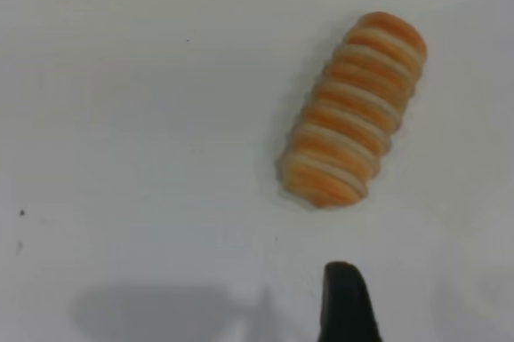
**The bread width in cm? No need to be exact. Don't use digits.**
Six centimetres

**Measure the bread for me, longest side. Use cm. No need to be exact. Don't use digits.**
Twelve centimetres

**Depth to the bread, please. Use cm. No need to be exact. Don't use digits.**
Thirty-one centimetres

